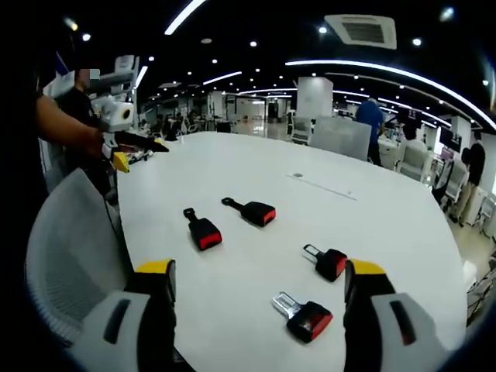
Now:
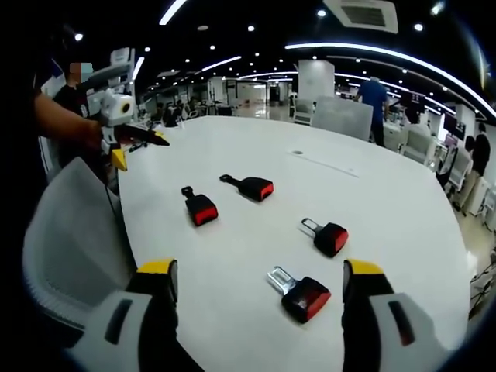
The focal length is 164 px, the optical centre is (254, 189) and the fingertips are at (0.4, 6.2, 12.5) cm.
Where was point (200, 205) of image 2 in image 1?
[203, 230]
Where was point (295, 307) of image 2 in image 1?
[301, 329]
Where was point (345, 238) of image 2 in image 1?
[345, 263]
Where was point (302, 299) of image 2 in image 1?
[307, 322]
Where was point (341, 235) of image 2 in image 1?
[341, 260]
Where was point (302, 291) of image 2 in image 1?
[307, 314]
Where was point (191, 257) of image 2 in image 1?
[195, 281]
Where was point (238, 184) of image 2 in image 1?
[240, 208]
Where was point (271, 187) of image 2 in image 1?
[274, 212]
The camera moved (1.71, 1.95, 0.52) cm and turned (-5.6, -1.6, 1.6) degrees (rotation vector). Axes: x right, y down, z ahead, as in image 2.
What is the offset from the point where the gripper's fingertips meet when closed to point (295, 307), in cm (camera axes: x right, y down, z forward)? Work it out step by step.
In image 1: (301, 329)
Lens distortion: too large to triangulate
Depth by eye ~ 14.3 cm
Right of the camera ~ 4.6 cm
Down from the camera ~ 13.1 cm
From the fingertips = (right, down, depth) - fingertips = (4.6, 13.1, 14.3) - (0.4, 6.2, 12.5) = (4.2, 6.9, 1.8) cm
Is that point where the fingertips would close? no
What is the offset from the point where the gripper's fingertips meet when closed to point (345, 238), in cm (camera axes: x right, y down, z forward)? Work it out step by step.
In image 1: (345, 263)
Lens distortion: too large to triangulate
Depth by eye ~ 22.5 cm
Right of the camera ~ 14.5 cm
Down from the camera ~ 7.8 cm
From the fingertips = (right, down, depth) - fingertips = (14.5, 7.8, 22.5) - (0.4, 6.2, 12.5) = (14.1, 1.6, 10.0) cm
Is that point where the fingertips would close? no
